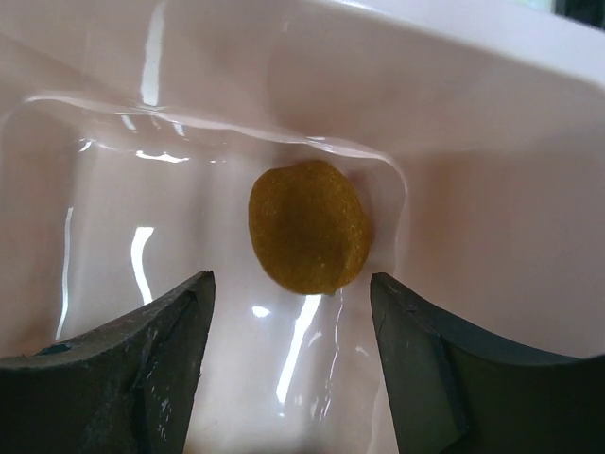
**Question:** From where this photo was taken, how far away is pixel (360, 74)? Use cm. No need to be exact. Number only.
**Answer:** 10

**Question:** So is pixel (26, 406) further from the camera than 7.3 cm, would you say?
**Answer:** no

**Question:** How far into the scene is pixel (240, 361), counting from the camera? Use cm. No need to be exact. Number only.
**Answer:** 21

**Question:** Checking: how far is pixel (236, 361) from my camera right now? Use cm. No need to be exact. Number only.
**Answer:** 21

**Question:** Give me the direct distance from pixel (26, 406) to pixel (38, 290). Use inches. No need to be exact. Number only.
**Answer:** 7

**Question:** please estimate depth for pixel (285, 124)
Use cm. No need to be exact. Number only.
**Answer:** 16

